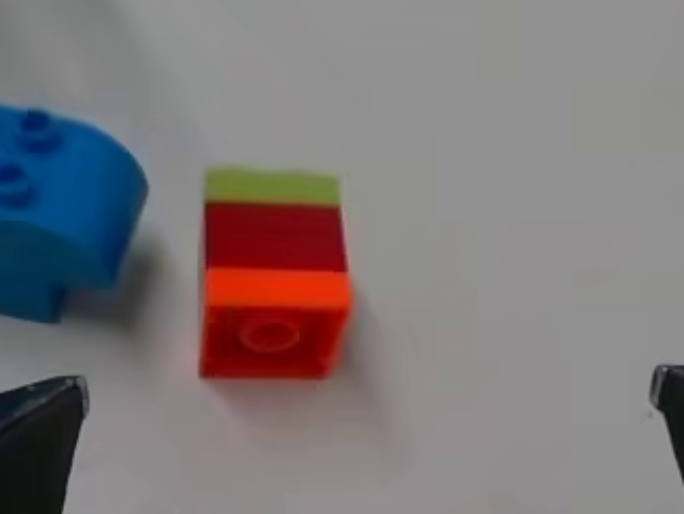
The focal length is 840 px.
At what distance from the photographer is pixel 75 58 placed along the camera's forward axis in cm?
24.3

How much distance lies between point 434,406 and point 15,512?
129mm

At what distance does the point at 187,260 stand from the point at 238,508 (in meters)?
0.065

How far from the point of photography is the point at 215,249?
0.172 m

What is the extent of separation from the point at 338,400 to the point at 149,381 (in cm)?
4.3

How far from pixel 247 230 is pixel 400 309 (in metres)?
0.051

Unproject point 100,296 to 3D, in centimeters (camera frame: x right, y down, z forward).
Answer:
(-5.7, 0.9, 19.4)

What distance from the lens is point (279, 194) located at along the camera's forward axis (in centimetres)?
18.5

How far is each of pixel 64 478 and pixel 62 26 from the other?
0.628ft

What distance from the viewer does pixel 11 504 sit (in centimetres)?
7.5

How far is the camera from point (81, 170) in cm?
17.3

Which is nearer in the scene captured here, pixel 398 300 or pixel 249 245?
pixel 249 245

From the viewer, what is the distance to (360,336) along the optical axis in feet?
0.662

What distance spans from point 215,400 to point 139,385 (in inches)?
0.68

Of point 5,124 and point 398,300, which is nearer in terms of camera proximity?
point 5,124

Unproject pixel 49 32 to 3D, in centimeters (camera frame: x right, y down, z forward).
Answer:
(-8.7, -6.6, 24.8)

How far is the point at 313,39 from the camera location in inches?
10.64

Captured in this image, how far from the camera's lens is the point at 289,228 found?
18.0 cm

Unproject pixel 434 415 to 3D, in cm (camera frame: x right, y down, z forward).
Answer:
(2.1, 3.7, 19.2)

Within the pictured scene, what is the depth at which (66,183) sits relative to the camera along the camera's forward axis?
0.558 feet
